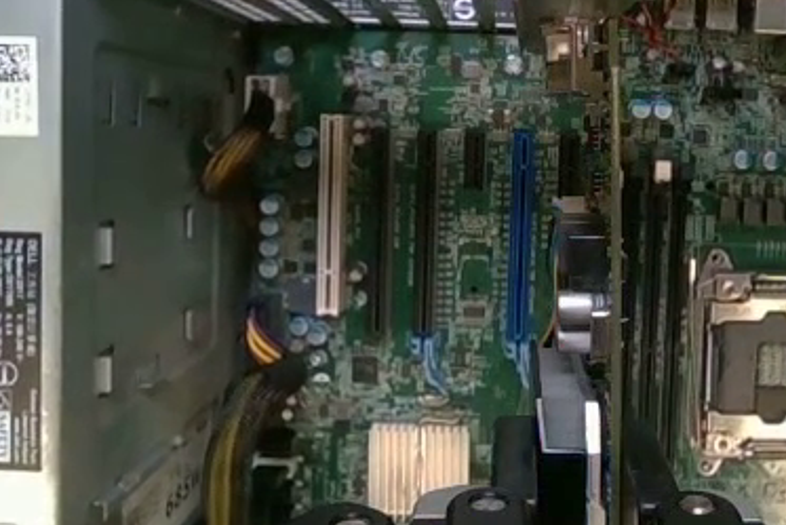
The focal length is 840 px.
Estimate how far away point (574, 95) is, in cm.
36.1
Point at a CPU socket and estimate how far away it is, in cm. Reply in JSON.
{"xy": [778, 338], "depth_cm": 36.6}
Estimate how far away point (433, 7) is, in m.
0.30
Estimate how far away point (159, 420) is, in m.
0.29
